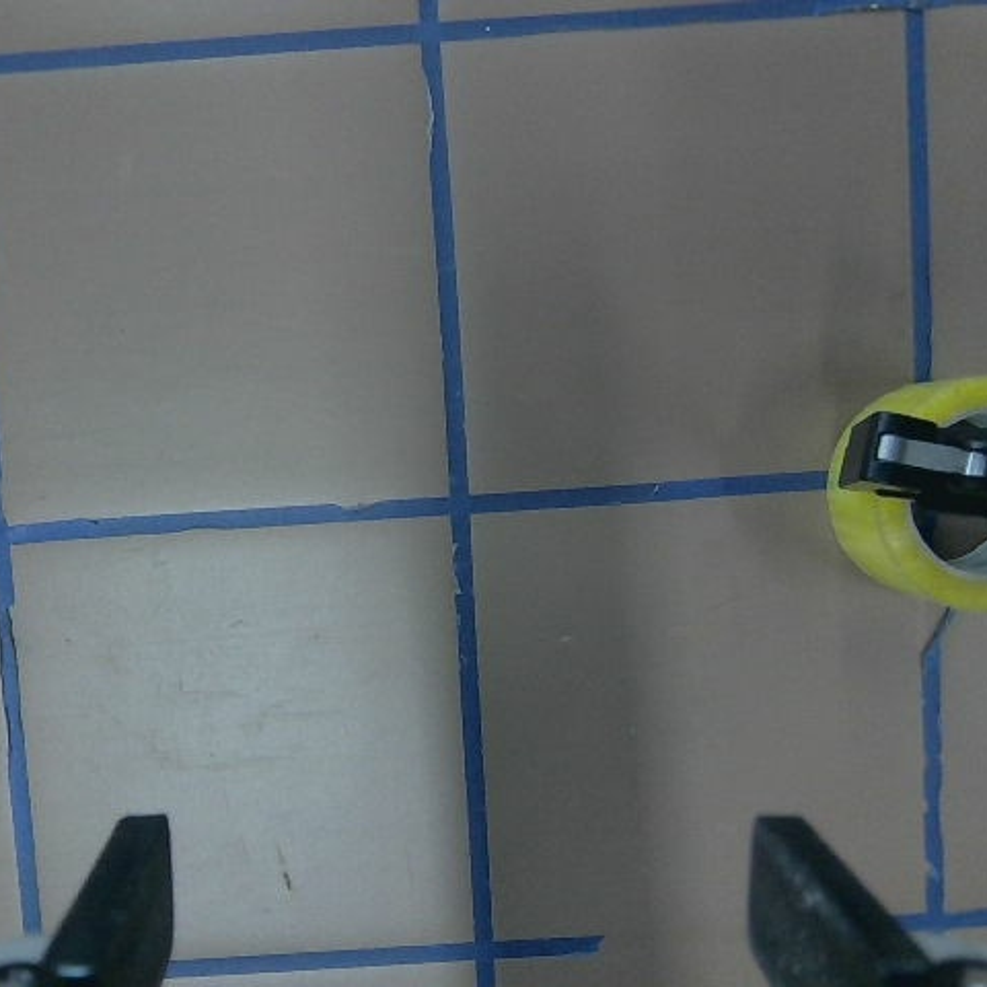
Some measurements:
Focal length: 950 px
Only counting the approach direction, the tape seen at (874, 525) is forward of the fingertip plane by 11.4 in.
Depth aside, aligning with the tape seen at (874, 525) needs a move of 8.7 in right and 0.5 in up.
